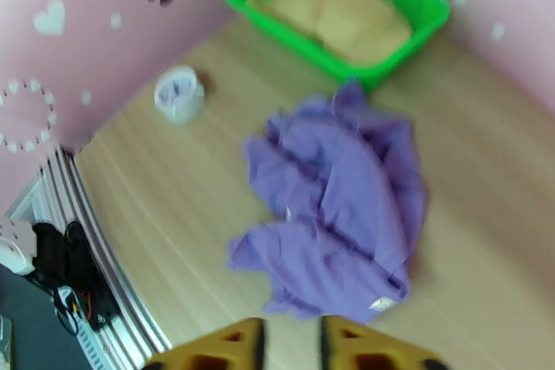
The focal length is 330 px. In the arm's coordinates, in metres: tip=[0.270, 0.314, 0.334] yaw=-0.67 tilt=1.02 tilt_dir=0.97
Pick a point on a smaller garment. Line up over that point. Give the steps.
Smaller garment: at (334, 165)
Going straight down, the gripper lands at: (322, 339)
Gap right in the picture: about 0.026 m
Gap up in the picture: about 0.203 m
Picture right, in the arm's axes = (cos(yaw), sin(yaw)) = (cos(-0.67), sin(-0.67)) = (0.784, -0.621)
Picture up, in the arm's axes = (-sin(yaw), cos(yaw)) = (0.621, 0.784)
Move = gap right * picture right + gap up * picture up = 0.026 * (0.784, -0.621) + 0.203 * (0.621, 0.784) = (0.146, 0.143) m
Target = tip + move = (0.270, 0.314) + (0.146, 0.143) = (0.416, 0.457) m
Length of the move = sqrt(0.146^2 + 0.143^2) = 0.204 m
Lined up already (within 0.02 m)? 0.204 >= 0.02, so no
